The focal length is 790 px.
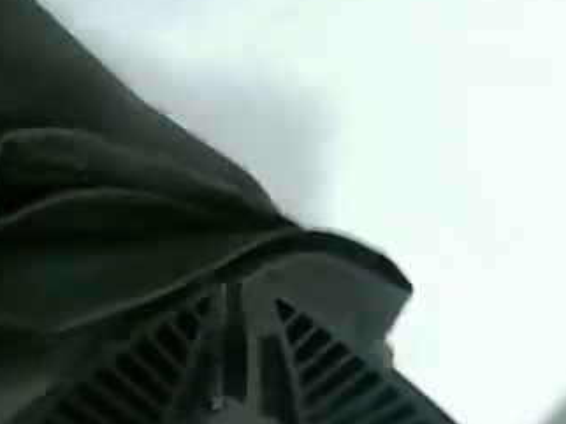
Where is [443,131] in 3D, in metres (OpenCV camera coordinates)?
(0.044, -0.022, 0.218)

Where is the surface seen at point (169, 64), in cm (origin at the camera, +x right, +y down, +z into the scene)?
(-2.9, -3.8, 20.5)

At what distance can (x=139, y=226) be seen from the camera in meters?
0.20

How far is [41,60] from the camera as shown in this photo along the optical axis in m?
0.20

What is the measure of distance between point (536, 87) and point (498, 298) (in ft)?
0.20

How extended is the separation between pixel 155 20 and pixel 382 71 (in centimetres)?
6.1

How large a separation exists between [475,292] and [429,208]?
0.03 m

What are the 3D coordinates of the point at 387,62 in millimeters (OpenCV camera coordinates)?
(28, -40, 213)

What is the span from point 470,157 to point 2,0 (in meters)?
0.13

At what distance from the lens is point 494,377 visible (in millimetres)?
233

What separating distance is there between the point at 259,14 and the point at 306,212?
0.05 meters

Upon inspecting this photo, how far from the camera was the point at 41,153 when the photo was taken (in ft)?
0.63

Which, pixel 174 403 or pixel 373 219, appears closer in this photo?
pixel 174 403

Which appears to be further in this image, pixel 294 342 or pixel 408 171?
pixel 408 171

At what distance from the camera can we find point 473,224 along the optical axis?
0.736 feet

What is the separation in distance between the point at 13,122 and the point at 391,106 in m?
0.10

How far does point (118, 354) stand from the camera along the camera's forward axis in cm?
11.0

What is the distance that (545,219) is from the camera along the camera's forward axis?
22.7 cm

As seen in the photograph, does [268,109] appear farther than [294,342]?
Yes

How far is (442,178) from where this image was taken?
0.22 meters

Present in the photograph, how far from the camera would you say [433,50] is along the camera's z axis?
0.701ft
